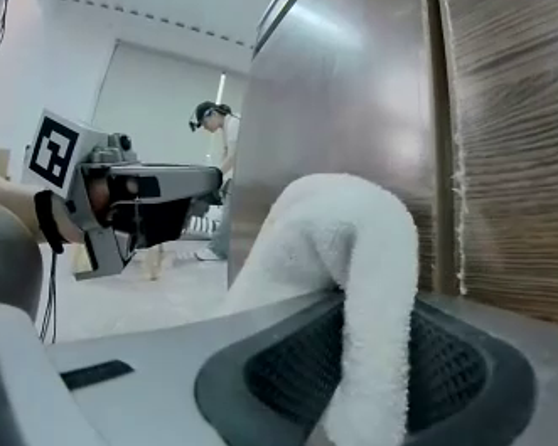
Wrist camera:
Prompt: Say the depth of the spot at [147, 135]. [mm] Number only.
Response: 3892

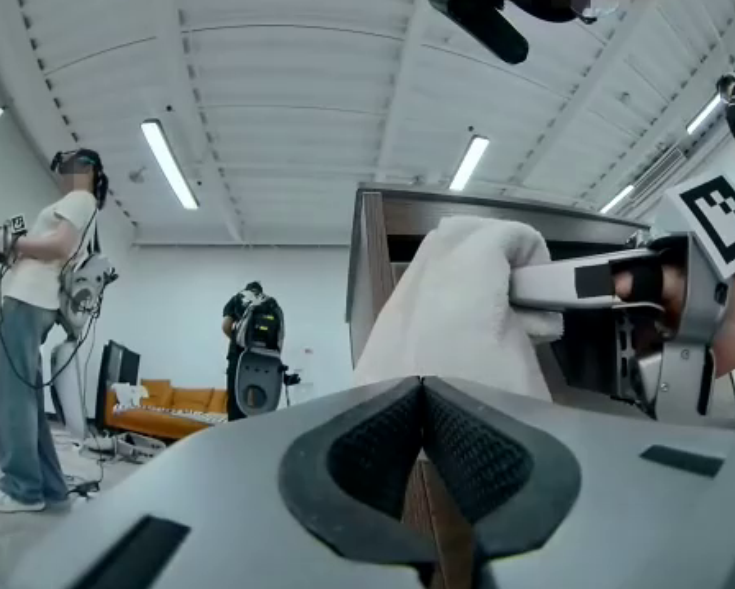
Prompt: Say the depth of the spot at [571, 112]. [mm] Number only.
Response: 1697

